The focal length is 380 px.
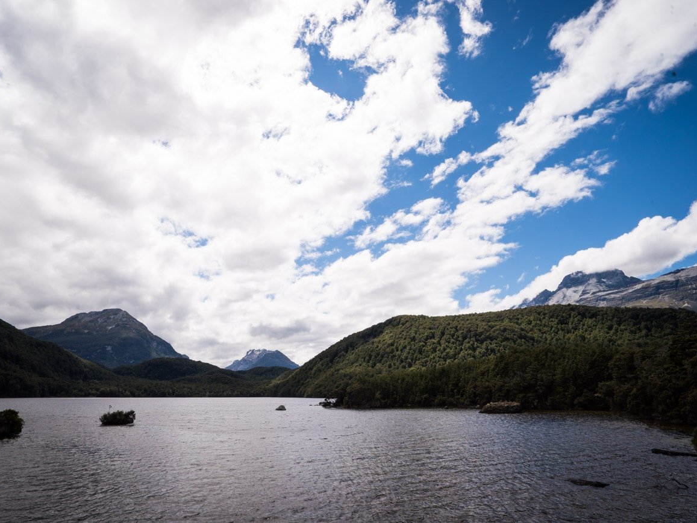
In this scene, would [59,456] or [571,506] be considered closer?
[571,506]

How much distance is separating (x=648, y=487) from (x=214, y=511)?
41.5m

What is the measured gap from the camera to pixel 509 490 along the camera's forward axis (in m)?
38.7

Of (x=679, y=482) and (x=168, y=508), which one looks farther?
(x=679, y=482)

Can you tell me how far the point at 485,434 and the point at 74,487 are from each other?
71.4 m

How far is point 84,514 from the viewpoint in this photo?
3135 cm

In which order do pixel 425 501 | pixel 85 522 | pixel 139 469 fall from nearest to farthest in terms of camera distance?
pixel 85 522, pixel 425 501, pixel 139 469

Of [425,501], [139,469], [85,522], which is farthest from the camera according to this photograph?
[139,469]

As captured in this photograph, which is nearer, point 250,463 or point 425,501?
point 425,501

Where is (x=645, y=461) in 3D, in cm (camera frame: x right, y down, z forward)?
(3767, 2560, 4971)

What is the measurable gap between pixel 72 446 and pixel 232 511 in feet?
182

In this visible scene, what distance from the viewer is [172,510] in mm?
32843

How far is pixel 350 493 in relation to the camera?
38.8m

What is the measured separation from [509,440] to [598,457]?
19.1 metres

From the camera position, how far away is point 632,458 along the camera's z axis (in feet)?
171

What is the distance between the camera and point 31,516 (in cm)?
3089

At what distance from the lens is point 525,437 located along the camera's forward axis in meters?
74.9

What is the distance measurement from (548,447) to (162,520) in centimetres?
5810

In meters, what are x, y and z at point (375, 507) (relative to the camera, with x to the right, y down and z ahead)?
(2.29, 21.91, 33.99)

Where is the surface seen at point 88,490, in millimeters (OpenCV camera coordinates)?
(-27075, 23905, 38985)

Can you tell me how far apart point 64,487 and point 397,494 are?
35107 millimetres

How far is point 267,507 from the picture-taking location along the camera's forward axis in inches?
1336

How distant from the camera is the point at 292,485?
41.7m
